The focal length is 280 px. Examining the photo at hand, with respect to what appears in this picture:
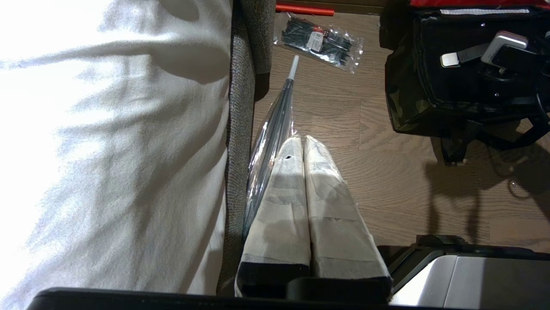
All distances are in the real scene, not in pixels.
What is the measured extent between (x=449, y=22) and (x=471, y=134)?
0.234 metres

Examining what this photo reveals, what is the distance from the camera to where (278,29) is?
2.285ft

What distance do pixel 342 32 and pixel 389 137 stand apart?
294 mm

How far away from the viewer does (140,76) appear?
0.556ft

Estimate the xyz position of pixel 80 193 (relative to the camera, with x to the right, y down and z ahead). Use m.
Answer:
(-0.101, 0.018, 0.143)

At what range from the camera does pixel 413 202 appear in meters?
0.653

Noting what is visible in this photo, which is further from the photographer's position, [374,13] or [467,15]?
[374,13]

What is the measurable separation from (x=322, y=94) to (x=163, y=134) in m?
0.550

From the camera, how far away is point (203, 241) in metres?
0.260

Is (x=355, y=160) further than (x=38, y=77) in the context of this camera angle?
Yes

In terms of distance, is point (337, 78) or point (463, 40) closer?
point (463, 40)

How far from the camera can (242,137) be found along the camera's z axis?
39.7 cm

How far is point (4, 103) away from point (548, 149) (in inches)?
37.93

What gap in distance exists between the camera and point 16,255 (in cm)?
12.5

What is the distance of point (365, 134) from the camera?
26.60 inches

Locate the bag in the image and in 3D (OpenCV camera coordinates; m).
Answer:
[406, 99], at (0.287, -0.131, 0.607)

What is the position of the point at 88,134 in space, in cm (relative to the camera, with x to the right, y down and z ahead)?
(-9.9, -1.3, 14.6)

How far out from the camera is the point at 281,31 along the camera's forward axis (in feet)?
2.280
